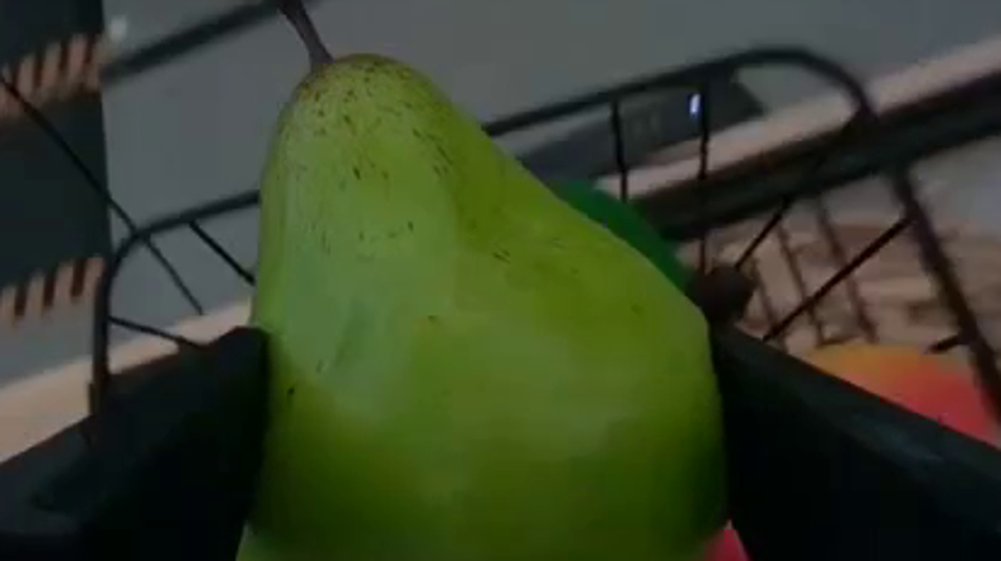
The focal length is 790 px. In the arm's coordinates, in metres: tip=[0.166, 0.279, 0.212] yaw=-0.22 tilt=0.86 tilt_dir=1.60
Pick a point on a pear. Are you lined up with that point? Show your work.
Pear: at (474, 375)
Spot straight below the gripper: (490, 372)
Error right in the image ≈ 0.003 m
Error up in the image ≈ -0.008 m
Image right, in the arm's axes = (cos(yaw), sin(yaw)) = (cos(-0.22), sin(-0.22)) = (0.976, -0.218)
Image up, in the arm's axes = (-sin(yaw), cos(yaw)) = (0.218, 0.976)
Move = error right × image right + error up × image up = 0.003 × (0.976, -0.218) + (-0.008) × (0.218, 0.976) = (0.001, -0.008) m
New position = tip + move = (0.166, 0.279) + (0.001, -0.008) = (0.167, 0.271) m
Distance to move = √(0.001² + (-0.008)²) = 0.008 m
Lined up (within 0.02 m)? 0.008 < 0.02, so yes
